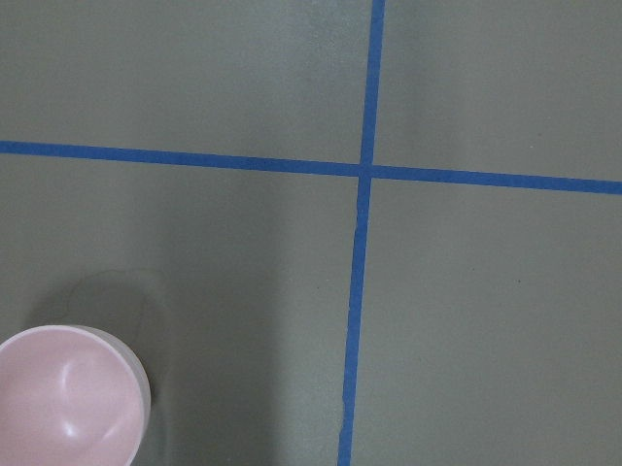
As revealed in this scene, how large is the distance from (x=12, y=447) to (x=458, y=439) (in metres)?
0.340

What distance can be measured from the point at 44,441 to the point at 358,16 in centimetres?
41.0

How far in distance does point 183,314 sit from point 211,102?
0.168 m

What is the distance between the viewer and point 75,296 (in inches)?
14.08

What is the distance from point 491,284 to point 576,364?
0.295 feet

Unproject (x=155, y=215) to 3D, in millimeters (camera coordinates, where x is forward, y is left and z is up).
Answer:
(354, 123, 13)

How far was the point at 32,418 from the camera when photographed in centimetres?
34.4

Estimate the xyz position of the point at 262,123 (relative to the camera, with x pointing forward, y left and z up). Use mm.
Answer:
(351, 38, 84)

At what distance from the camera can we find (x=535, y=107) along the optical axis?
34.5 cm

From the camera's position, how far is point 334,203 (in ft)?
1.148

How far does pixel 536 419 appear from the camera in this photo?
0.346m

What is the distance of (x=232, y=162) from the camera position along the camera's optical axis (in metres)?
0.352

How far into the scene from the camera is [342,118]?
349 millimetres

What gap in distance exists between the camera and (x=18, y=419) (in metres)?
0.342

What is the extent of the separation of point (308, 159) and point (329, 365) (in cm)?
16.2

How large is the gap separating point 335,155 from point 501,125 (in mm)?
130

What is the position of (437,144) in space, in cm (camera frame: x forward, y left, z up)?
(34.7, -9.8, 6.8)

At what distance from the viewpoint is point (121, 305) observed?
356 millimetres
